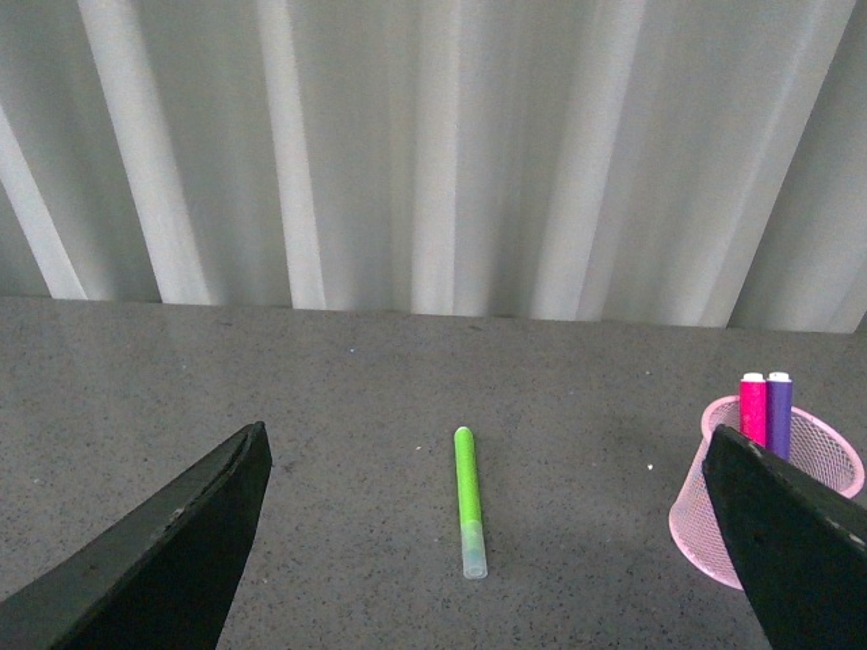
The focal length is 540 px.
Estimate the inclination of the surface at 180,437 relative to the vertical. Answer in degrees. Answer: about 90 degrees
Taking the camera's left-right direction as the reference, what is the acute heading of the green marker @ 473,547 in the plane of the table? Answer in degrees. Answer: about 89 degrees
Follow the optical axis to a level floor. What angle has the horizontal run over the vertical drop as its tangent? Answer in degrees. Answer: about 59 degrees
